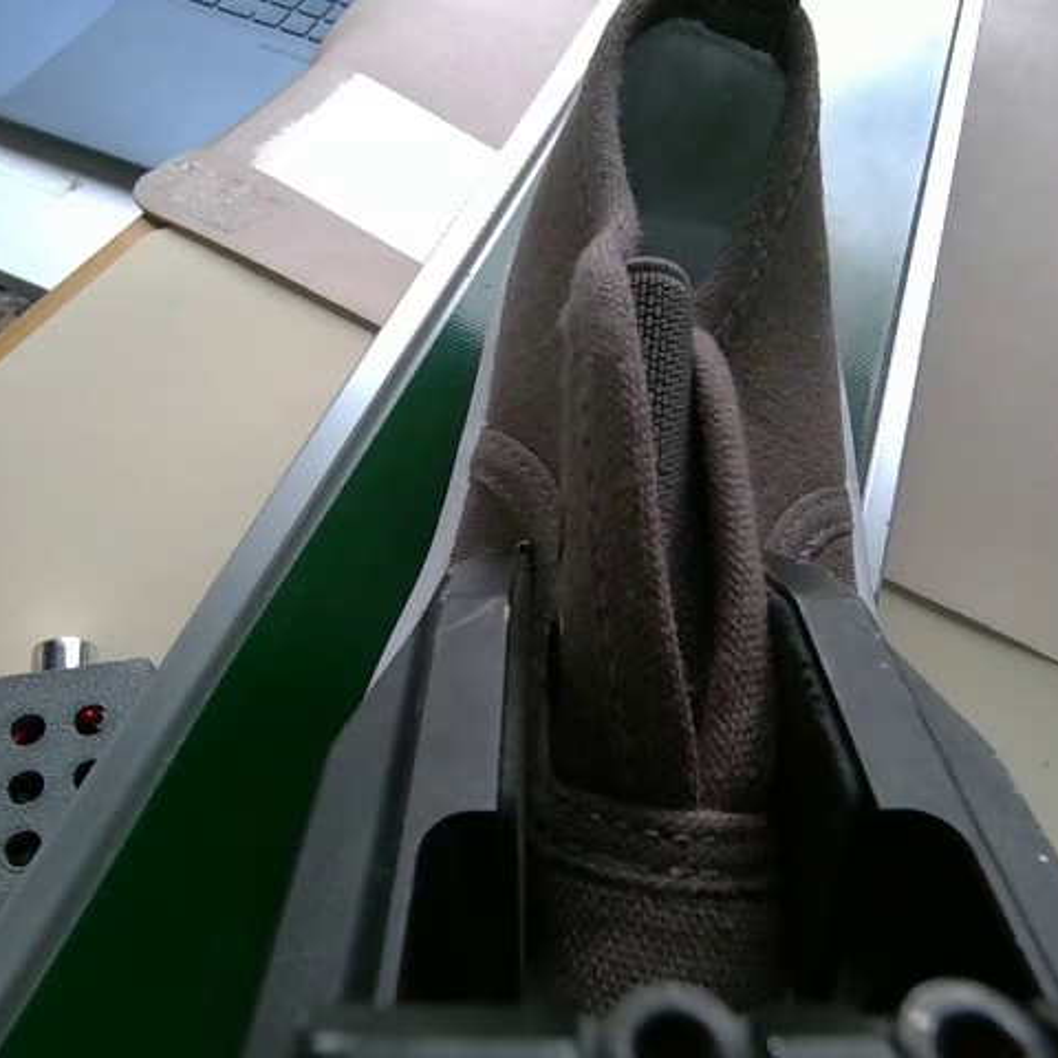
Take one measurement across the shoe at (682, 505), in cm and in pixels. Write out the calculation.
Real size ≈ 4.5 cm
Endpoints: (466, 505), (849, 505)
Apparent size = 849 - 466 = 383 px
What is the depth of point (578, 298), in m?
0.081
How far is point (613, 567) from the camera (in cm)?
7.2
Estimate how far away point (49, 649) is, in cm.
16.5
